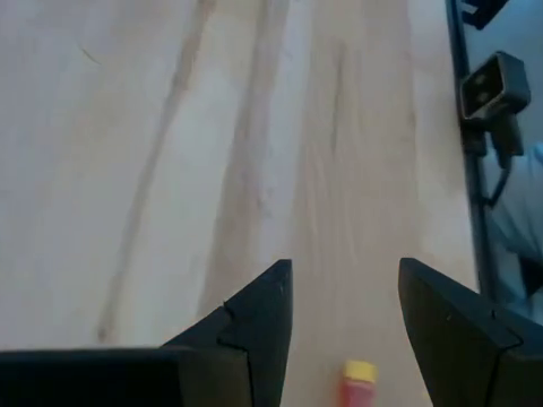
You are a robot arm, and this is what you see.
### how far away is the black frame rail at (477, 204) from the point at (164, 59)
A rough figure will do.
Around 0.26 m, point to point.

### Now find how far the point at (485, 163) is from the point at (296, 33). A rough figure will do.
0.19 m

### For this image, is the camera closer to the point at (332, 361) or not, when compared with the point at (296, 33)? True or false?
true

### How far from the camera would you say the black frame rail at (477, 204) is? A rough figure will do.
The camera is 0.28 m from the black frame rail at (477, 204).

### farther from camera: the point at (212, 237) than the point at (164, 59)? True or false?
false

### Please estimate how far the point at (212, 237) lies from the point at (111, 145). A rough figure will do.
Approximately 0.08 m.

### From this vantage point, how far off is the point at (111, 145)? A rough figure will do.
It's 0.23 m away.

